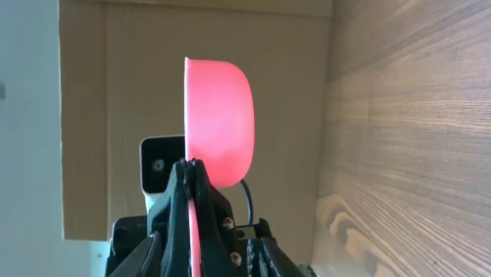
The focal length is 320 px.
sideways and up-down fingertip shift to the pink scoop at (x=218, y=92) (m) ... right: 0.004 / up: 0.026
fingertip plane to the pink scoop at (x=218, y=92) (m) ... 0.075
